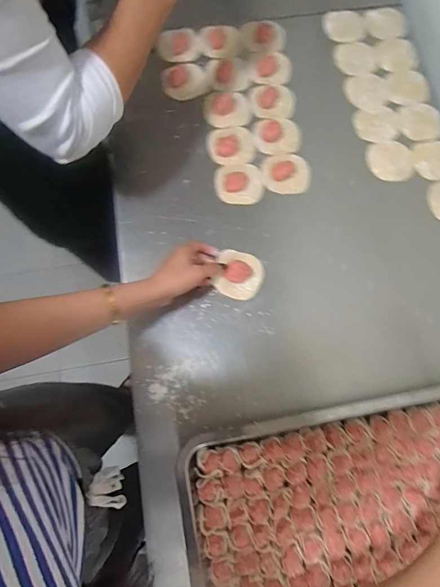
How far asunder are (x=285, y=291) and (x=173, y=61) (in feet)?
1.583

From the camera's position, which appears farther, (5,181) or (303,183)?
(5,181)

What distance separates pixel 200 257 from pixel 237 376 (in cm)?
18.7

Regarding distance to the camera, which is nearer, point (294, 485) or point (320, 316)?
point (294, 485)

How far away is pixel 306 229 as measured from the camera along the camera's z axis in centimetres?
58.5

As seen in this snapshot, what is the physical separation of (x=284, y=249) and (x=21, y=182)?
19.66 inches

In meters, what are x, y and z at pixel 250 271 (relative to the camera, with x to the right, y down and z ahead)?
(0.048, -0.034, 0.557)

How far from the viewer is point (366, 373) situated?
21.11 inches

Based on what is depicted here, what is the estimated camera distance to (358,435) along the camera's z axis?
0.478 meters

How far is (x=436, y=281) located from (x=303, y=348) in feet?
0.796

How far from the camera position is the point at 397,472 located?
464 mm

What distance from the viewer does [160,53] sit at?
2.205 feet

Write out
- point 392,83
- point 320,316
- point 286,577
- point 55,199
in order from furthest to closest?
point 55,199, point 392,83, point 320,316, point 286,577

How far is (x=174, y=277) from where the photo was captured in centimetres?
48.6

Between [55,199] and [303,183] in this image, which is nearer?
[303,183]

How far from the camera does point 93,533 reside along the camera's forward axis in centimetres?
41.4

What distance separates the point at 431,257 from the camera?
0.571m

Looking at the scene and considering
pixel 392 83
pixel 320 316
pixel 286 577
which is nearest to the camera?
pixel 286 577

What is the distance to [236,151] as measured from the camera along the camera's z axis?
24.64 inches

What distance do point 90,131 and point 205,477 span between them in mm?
448

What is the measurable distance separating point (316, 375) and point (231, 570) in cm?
26.6

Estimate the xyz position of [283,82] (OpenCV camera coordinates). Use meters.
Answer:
(0.117, -0.387, 0.654)

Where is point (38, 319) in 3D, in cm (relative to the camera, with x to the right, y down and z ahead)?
(-20.0, 2.8, 41.4)
